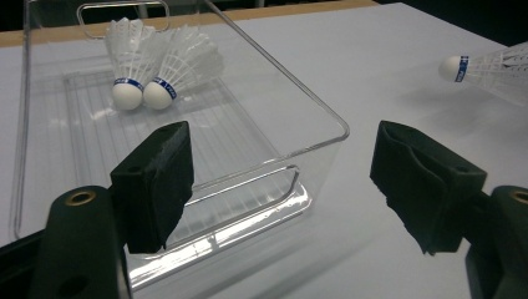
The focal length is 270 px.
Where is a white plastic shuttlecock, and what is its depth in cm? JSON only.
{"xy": [132, 40], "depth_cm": 25.1}
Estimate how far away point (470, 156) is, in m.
0.265
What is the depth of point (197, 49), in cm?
25.5
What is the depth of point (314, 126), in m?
0.179
